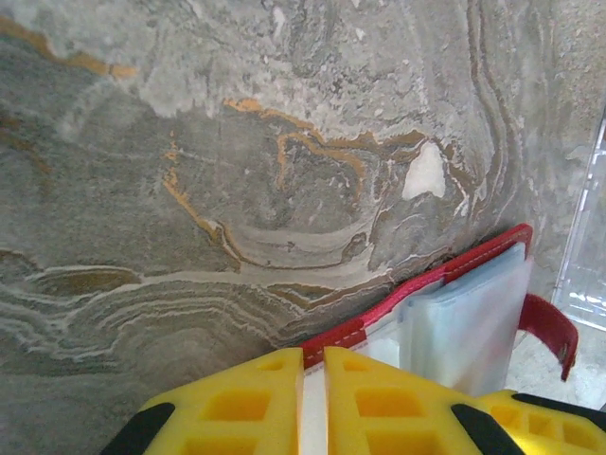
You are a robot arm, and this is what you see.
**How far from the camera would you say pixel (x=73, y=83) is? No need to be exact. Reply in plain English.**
I'd say 0.06m.

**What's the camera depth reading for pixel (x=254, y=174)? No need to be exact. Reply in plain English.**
0.08m from the camera.

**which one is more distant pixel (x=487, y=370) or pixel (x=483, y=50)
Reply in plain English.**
I'd go with pixel (x=487, y=370).

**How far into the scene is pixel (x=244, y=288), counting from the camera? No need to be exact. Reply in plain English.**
Roughly 0.09m.

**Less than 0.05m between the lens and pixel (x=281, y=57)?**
No.

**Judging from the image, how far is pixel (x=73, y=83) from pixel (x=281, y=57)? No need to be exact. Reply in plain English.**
It comes to 0.04m.

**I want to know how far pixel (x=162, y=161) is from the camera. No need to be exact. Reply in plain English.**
I'd estimate 0.07m.

